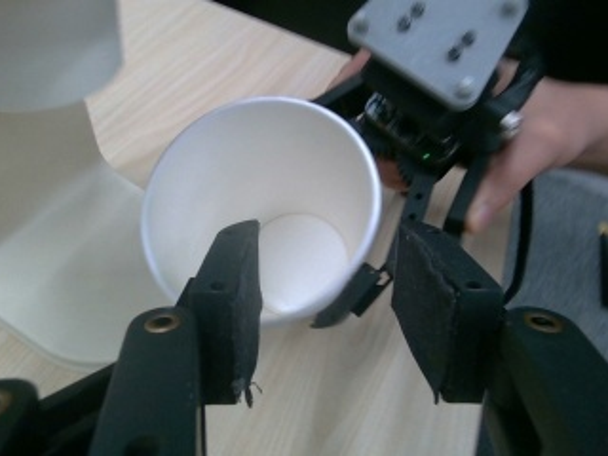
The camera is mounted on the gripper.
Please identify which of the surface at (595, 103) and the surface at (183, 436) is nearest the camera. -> surface at (183, 436)
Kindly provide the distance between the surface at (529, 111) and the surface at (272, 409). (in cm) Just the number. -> 19.0
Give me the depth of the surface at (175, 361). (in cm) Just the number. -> 6.0
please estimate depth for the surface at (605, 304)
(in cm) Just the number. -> 115.9
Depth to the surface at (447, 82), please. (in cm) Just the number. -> 14.5
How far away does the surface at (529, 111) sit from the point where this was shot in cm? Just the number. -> 20.1
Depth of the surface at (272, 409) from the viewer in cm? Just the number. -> 19.9
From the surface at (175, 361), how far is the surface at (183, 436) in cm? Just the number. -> 1.4
